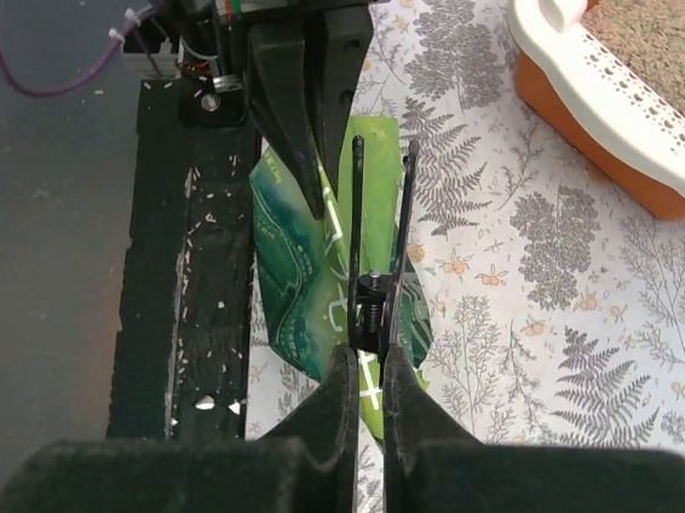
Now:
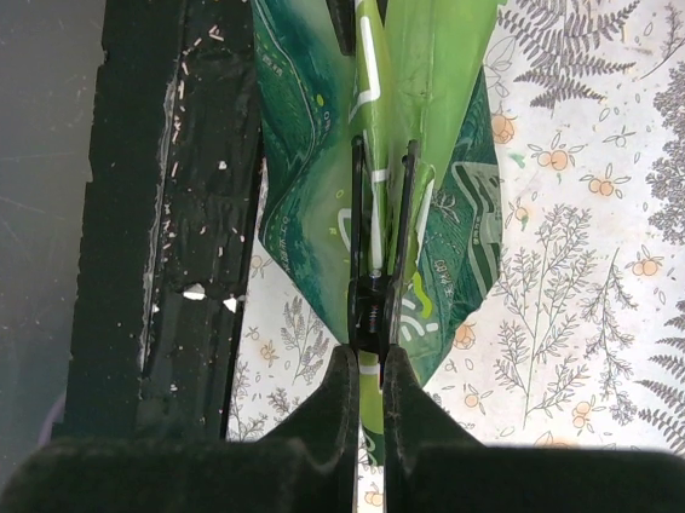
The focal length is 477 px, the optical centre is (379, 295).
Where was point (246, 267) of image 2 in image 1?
[245, 377]
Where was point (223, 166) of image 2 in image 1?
[221, 305]
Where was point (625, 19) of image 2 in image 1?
[479, 177]
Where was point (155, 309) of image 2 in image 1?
[174, 422]
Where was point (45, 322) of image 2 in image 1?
hidden
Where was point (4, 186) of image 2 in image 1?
[50, 344]
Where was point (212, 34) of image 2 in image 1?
[207, 219]
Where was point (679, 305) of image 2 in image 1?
[564, 352]
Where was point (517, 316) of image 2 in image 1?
[453, 379]
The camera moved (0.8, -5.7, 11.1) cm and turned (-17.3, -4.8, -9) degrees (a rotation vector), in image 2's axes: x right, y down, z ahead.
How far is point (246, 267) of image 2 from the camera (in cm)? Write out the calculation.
In image 1: (245, 377)
Lens distortion: small
Without the rotation = (245, 377) rotated by (17.3, 4.8, 9) degrees = (288, 214)
Shift in y = 214 - 267 = -53 px
Pixels from centre = 214 - 295 = -81 px
Depth = (focal length * move down - pixels from centre * move ahead) / shift = (477 * (-5.7) - (-81) * 11.1) / (-53) = (-2718.9 - (-899.1)) / (-53) = -1819.8 / (-53) = 34.3 cm
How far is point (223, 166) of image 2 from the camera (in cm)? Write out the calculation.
In image 1: (221, 305)
Lens distortion: small
Without the rotation = (221, 305) rotated by (17.3, 4.8, 9) degrees = (270, 137)
Shift in x = 270 - 223 = 47 px
Pixels from centre = 270 - 379 = -109 px
Depth = (focal length * move right - pixels from centre * move ahead) / shift = (477 * 0.8 - (-109) * 11.1) / 47 = (381.6 - (-1209.9)) / 47 = 1591.5 / 47 = 33.9 cm
